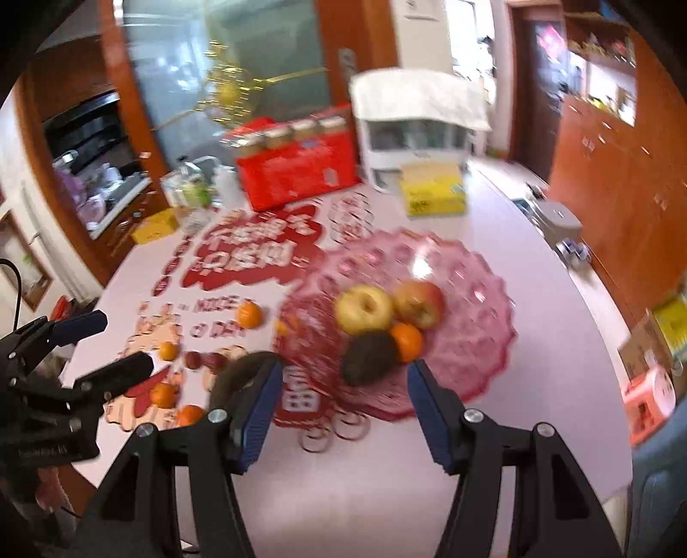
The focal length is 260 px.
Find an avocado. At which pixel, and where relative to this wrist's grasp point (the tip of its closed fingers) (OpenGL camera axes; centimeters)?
(368, 357), offset (2.3, -2.5, -12.7)

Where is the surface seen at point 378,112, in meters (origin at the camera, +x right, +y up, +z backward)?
(0.067, 0.359, -0.420)

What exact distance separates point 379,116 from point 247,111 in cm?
42.6

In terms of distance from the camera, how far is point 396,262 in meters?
0.38

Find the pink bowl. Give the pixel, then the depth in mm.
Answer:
[481, 308], 299 mm

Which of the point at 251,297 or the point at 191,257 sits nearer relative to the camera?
the point at 251,297

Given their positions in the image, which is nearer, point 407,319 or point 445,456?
point 445,456

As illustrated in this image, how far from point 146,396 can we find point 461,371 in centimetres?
46.6

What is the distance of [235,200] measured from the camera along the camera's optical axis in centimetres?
67.6

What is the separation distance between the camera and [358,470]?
237 millimetres

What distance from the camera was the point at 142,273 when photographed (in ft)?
1.82

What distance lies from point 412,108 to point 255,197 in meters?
0.42

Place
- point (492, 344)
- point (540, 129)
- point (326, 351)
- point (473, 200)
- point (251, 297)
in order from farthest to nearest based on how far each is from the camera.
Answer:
point (540, 129)
point (473, 200)
point (251, 297)
point (326, 351)
point (492, 344)

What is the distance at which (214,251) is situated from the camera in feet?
1.79

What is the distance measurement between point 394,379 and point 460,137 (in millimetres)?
538

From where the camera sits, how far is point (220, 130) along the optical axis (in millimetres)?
622

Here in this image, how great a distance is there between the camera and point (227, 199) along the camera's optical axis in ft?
2.18

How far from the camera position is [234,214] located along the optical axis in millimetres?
648

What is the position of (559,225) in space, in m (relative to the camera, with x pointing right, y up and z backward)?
(1.044, 0.337, -0.922)
